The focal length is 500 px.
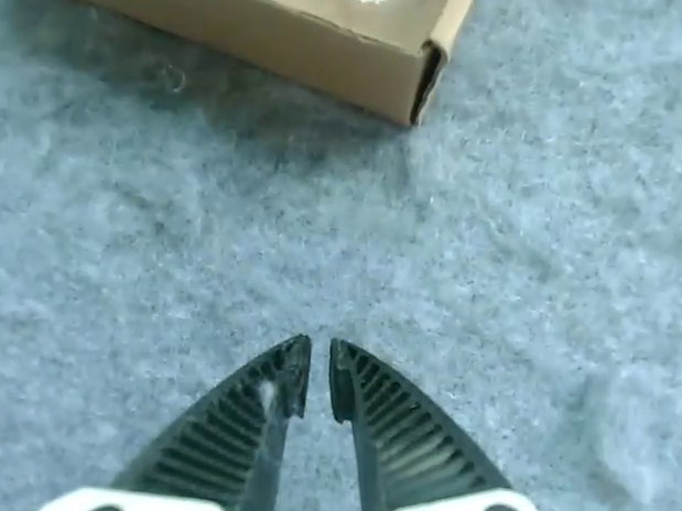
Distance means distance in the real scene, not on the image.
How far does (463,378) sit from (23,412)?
12.2 centimetres

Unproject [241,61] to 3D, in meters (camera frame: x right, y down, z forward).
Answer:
(-0.032, -0.063, 0.163)

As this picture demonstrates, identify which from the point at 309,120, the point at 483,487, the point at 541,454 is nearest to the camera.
the point at 483,487

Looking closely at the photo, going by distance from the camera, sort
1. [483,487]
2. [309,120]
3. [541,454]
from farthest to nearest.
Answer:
[309,120]
[541,454]
[483,487]

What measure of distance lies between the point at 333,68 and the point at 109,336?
3.89 inches

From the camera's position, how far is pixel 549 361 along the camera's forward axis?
0.457ft

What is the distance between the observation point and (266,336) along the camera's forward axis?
0.143m

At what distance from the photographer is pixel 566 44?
162mm

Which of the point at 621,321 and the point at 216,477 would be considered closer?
the point at 216,477

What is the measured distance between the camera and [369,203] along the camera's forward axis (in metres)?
0.151

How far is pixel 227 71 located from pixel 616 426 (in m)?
0.157

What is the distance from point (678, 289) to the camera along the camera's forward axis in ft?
0.470

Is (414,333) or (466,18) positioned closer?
(414,333)

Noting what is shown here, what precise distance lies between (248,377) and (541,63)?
0.134 meters

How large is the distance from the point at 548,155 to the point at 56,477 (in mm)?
168

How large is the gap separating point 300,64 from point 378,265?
0.209 ft

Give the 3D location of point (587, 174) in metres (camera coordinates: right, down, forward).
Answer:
(0.076, -0.025, 0.152)

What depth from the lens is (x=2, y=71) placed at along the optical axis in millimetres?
163

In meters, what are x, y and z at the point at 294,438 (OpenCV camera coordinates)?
(-0.013, 0.050, 0.136)

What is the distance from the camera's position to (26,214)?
0.152 meters

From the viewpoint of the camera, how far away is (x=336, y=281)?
0.146 meters

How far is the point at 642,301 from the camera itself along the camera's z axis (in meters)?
0.143

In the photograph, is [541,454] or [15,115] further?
[15,115]
